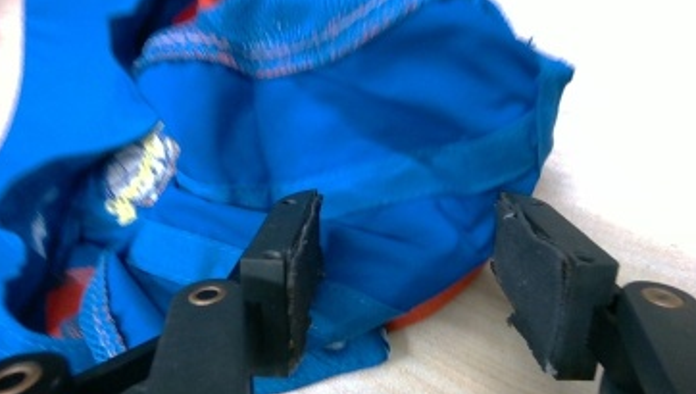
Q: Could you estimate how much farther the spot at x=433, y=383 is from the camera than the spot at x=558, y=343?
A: 0.049 metres
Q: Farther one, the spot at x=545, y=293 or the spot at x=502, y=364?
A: The spot at x=502, y=364
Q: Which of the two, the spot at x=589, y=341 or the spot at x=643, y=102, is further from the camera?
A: The spot at x=643, y=102
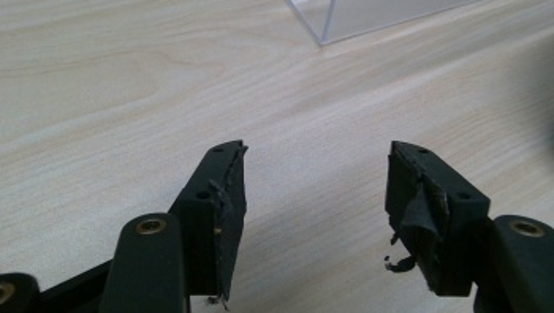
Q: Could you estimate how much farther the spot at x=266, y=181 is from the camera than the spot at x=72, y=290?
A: 0.073 metres
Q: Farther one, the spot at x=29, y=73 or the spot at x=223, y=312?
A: The spot at x=29, y=73
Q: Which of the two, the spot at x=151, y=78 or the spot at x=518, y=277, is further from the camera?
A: The spot at x=151, y=78
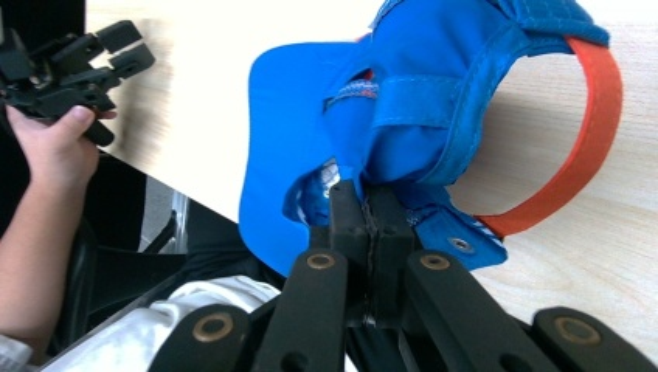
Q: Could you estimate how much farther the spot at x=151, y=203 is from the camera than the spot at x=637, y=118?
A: 1.138 metres
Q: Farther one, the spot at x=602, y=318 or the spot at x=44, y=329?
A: The spot at x=44, y=329
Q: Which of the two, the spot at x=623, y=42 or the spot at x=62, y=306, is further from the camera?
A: The spot at x=62, y=306
